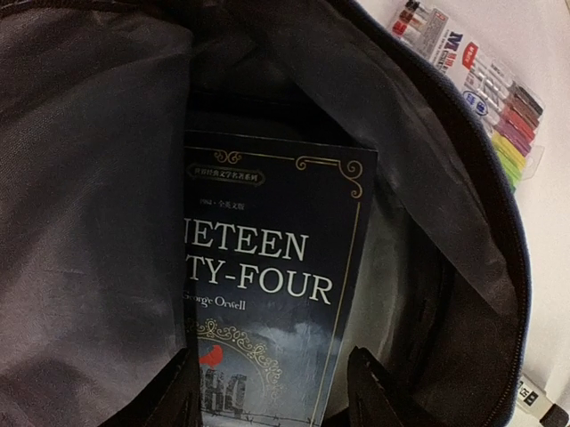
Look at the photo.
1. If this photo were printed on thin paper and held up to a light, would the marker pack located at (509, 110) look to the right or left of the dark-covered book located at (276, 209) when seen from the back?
left
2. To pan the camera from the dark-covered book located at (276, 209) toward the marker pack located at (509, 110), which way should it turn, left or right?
right
